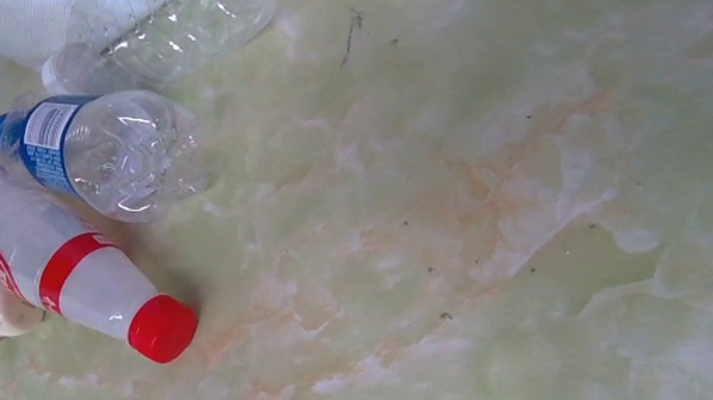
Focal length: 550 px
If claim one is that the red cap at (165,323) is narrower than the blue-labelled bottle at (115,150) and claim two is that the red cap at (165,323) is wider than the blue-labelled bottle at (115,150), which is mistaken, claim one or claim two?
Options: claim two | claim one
claim two
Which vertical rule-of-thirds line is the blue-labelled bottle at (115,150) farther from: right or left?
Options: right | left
right
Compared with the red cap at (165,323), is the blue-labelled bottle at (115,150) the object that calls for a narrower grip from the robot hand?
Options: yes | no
no
